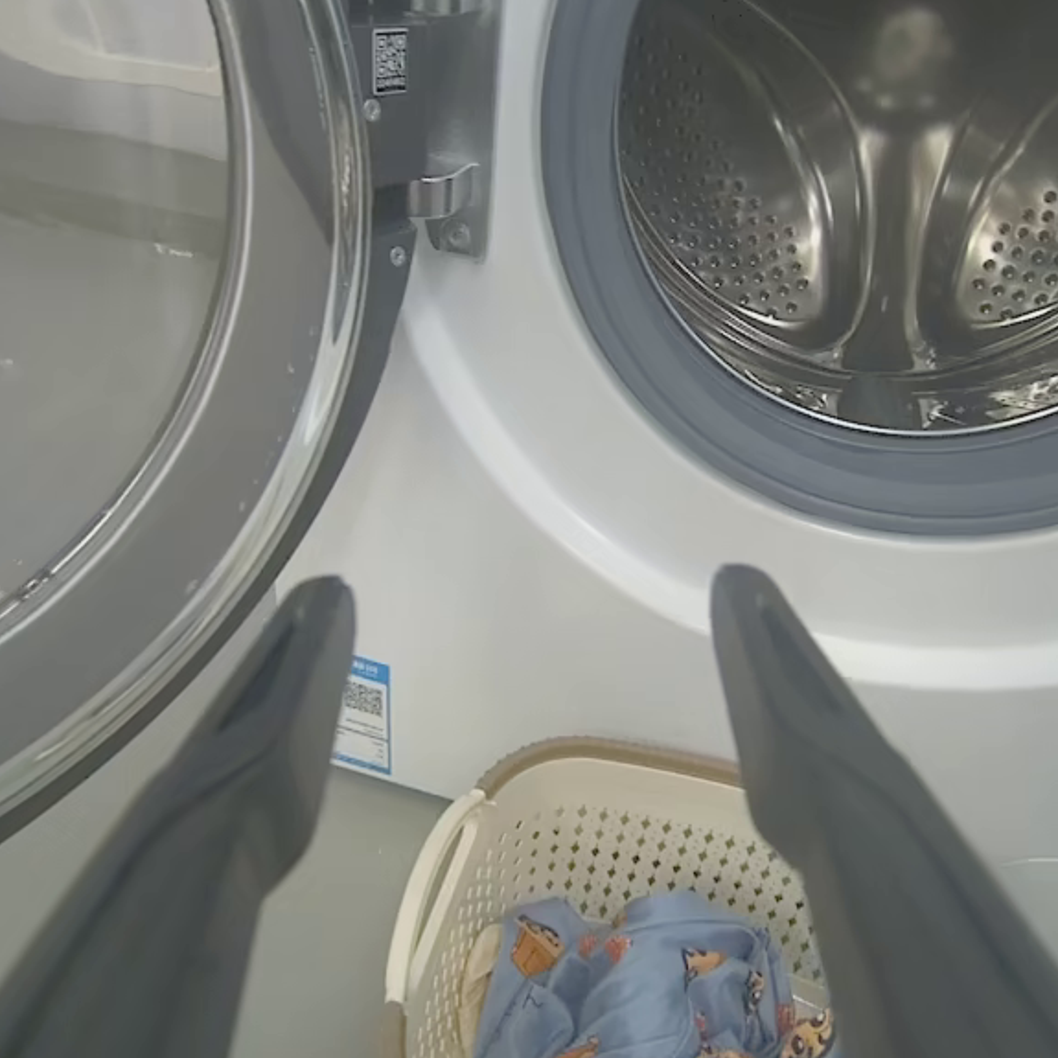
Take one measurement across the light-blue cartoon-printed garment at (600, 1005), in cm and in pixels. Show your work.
Actual size ≈ 15.2 cm
Endpoints: (484, 1005), (792, 1005)
Size in pixels = 792 − 484 = 308 px
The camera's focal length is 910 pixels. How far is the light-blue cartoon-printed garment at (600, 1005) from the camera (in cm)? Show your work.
Distance from the camera = focal length × actual size ÷ size in pixels = 910 × 15.2 ÷ 308 = 44.9 cm
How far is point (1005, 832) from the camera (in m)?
0.463
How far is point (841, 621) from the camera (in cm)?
43.9
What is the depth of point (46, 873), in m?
0.508
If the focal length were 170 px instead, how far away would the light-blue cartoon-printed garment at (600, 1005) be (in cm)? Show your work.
Distance from the camera = focal length × actual size ÷ size in pixels = 170 × 15.2 ÷ 308 = 8.4 cm
